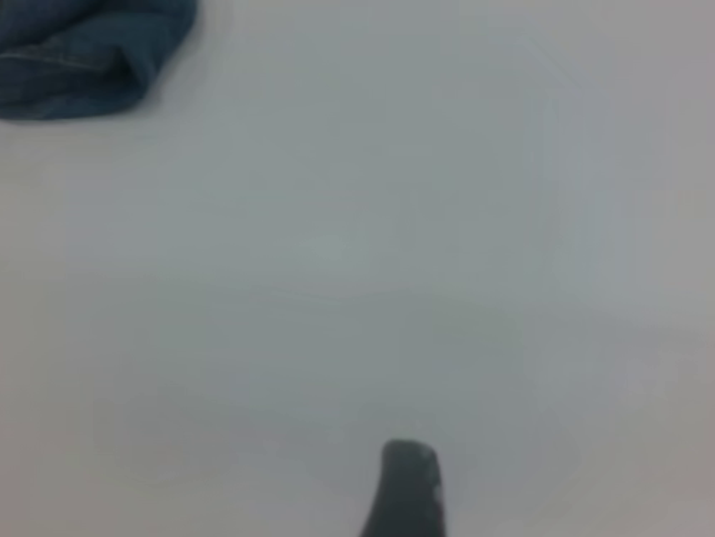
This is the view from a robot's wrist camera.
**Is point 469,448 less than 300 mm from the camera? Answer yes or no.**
No

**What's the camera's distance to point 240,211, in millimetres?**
494

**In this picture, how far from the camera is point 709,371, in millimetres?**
449

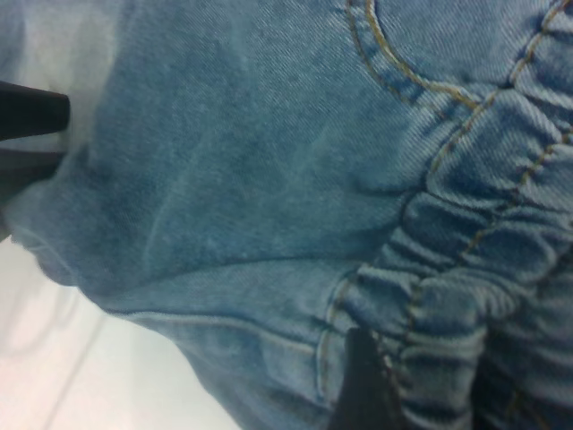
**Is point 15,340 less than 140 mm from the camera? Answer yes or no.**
No

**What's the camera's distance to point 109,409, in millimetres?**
266

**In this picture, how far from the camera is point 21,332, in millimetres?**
330

